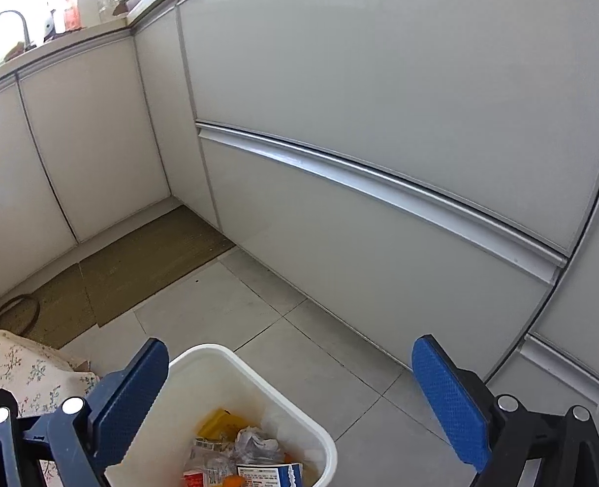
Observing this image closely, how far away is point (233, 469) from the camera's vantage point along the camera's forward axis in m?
0.35

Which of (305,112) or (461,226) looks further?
(305,112)

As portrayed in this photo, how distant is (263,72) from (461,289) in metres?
0.40

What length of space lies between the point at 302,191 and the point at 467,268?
0.27m

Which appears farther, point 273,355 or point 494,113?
point 273,355

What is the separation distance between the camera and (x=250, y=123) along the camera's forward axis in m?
0.49

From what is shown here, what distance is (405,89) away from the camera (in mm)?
263

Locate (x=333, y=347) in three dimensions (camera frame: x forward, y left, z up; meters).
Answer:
(0.619, -0.075, -0.222)

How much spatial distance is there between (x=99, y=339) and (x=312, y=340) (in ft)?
1.83

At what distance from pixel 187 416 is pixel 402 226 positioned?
38.5 centimetres

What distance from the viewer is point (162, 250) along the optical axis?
0.93 metres

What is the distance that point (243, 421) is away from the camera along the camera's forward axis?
0.42 meters

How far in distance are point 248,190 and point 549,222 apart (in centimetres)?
52.3

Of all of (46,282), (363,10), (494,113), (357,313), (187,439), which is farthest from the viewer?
(46,282)

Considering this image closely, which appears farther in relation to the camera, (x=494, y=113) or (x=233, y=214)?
(x=233, y=214)

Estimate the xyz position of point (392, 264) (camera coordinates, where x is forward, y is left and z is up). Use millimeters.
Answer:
(395, -125, -27)

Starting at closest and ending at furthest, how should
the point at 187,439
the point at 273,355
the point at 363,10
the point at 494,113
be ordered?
1. the point at 494,113
2. the point at 363,10
3. the point at 187,439
4. the point at 273,355

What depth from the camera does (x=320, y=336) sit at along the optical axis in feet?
2.13

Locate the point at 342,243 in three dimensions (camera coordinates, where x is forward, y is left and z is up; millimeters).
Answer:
(458, -66, -1)

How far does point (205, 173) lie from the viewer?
0.72 meters

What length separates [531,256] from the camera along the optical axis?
0.23 metres

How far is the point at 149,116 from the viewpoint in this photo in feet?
2.87

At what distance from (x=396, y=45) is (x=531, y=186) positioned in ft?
0.60
